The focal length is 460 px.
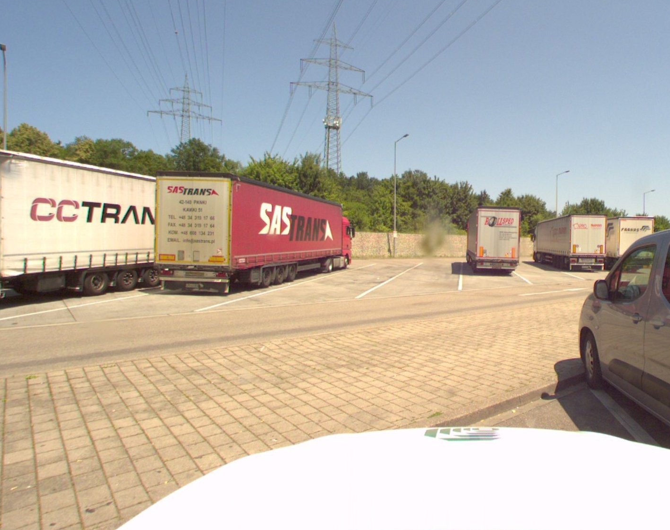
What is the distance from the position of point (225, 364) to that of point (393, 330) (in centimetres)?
296

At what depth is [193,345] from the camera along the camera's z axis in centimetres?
829

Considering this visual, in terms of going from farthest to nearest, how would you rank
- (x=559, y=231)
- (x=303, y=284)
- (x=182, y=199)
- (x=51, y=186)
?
(x=559, y=231) → (x=303, y=284) → (x=182, y=199) → (x=51, y=186)

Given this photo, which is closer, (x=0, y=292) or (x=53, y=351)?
(x=53, y=351)

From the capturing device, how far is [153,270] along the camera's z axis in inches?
779

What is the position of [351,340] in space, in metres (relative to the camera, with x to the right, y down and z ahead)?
(0.34, 1.18, 7.50)

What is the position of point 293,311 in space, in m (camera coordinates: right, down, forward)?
(-0.91, 1.19, 12.72)

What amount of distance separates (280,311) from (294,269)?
940 centimetres

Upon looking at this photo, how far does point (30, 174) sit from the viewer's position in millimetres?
14750

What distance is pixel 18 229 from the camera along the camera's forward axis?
47.5 ft

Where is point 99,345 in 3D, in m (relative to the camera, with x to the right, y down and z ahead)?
(-3.63, 1.28, 8.83)

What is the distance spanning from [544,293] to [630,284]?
12.1m

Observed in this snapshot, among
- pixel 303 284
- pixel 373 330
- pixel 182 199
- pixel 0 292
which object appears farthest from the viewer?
pixel 303 284

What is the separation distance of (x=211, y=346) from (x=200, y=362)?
1.55 meters

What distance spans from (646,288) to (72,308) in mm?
14483

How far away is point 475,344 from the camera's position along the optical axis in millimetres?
6681

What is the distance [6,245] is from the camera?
14.3 metres

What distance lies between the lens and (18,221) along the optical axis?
14511 millimetres

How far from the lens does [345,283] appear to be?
69.6 feet

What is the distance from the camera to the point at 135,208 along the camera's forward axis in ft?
60.9

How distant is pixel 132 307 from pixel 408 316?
8.07 meters

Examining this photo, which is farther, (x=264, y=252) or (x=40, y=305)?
(x=264, y=252)
